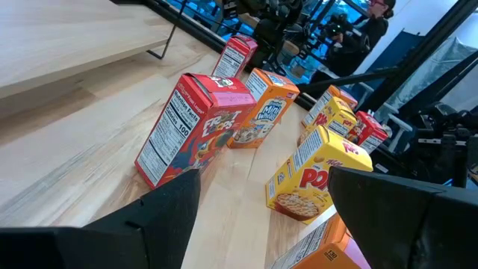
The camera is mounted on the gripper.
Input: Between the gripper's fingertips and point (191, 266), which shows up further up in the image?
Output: the gripper's fingertips
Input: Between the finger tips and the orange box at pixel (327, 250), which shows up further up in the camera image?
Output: the finger tips
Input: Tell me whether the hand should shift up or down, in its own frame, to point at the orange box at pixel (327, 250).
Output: down
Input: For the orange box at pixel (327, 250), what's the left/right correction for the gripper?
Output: right: 4.7 centimetres
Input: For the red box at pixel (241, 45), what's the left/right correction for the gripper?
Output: left: 1.0 centimetres
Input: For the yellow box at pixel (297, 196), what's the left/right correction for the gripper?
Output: right: 6.3 centimetres
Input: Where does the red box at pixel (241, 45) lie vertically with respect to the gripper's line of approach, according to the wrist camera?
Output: up: 5.9 centimetres
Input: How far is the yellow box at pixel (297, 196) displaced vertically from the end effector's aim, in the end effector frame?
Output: down: 12.7 centimetres
